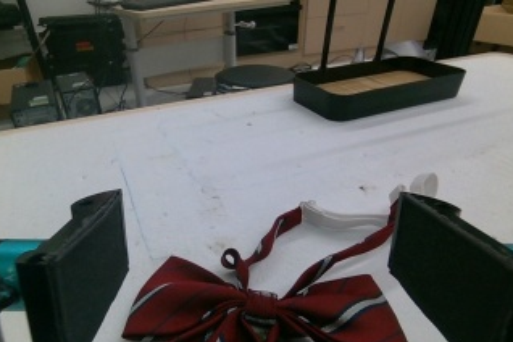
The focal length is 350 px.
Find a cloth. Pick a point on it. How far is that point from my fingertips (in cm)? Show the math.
Where the fingertips would meet: pixel (254, 216), depth ≈ 11.4 cm
Cloth: pixel (320, 336), depth ≈ 15.3 cm
Ahead = object depth - fingertip depth = 15.3 - 11.4 = 3.9 cm
Right of the fingertips ≈ 3.2 cm
Down from the fingertips ≈ 5.5 cm
Total distance = sqrt(ahead^2 + right^2 + down^2) = sqrt(3.9^2 + 3.2^2 + 5.5^2) = 7.5 cm
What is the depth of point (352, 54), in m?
3.041
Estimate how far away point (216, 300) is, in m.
0.170
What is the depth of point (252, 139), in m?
0.356
